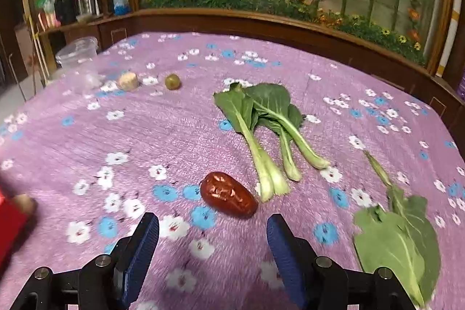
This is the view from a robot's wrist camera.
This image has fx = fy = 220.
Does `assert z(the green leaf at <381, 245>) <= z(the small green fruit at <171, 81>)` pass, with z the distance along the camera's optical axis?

Yes

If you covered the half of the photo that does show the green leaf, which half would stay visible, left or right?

Left

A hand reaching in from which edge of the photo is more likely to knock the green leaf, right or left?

Right

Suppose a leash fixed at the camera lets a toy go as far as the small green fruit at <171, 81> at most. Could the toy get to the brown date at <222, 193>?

Yes

